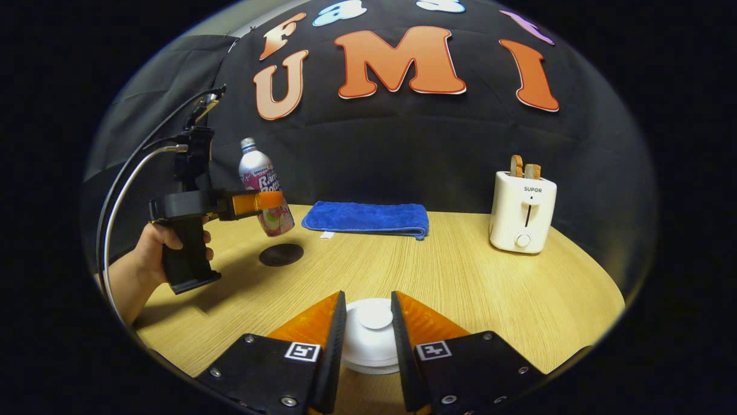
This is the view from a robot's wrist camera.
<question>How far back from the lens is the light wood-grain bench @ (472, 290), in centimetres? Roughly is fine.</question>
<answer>Approx. 23 cm</answer>
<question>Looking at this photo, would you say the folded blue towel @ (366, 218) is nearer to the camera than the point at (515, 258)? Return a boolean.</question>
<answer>False</answer>
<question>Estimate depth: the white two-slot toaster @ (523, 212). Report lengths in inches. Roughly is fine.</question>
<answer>Approx. 11 in</answer>
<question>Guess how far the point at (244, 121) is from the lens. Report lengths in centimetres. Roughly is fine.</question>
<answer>Approx. 64 cm</answer>
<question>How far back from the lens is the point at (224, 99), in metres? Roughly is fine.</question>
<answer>Approx. 0.62 m</answer>
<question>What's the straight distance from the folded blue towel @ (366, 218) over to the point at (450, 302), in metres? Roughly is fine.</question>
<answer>Approx. 0.35 m</answer>
